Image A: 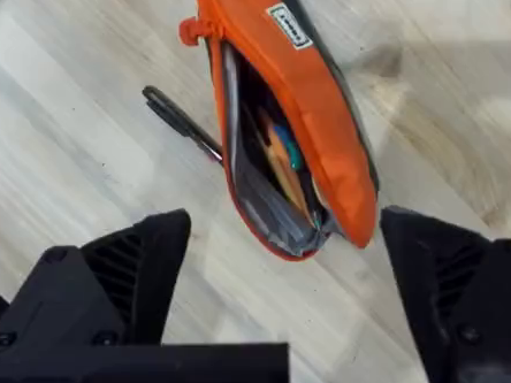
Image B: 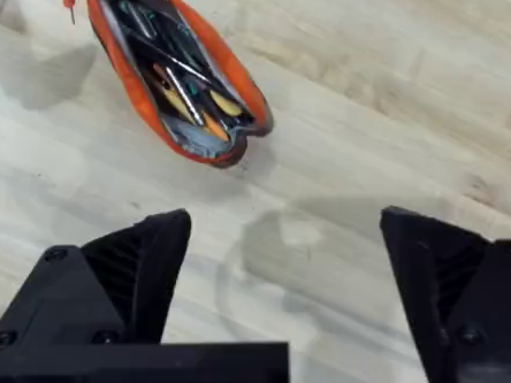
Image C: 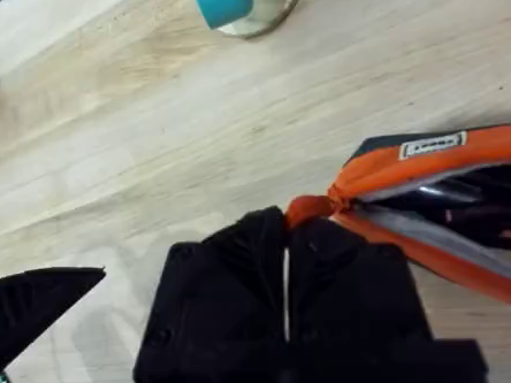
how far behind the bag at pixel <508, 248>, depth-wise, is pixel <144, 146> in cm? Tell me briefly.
Something like 17.0cm.
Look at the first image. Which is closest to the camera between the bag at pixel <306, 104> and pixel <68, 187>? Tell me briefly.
The bag at pixel <306, 104>, by the look of it.
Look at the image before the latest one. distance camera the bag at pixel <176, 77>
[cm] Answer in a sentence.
I'd say 44.1cm.
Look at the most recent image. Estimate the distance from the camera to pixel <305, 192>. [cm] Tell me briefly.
Estimated at 32.7cm.
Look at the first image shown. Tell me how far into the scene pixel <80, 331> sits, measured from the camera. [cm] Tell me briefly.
11.4cm.
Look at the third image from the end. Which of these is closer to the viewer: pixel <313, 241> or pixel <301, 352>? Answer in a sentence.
Pixel <313, 241> is nearer the lens.
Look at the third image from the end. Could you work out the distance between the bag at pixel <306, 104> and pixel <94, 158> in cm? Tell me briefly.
25.0cm
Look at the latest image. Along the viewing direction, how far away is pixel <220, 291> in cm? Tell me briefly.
12.7cm from the camera.
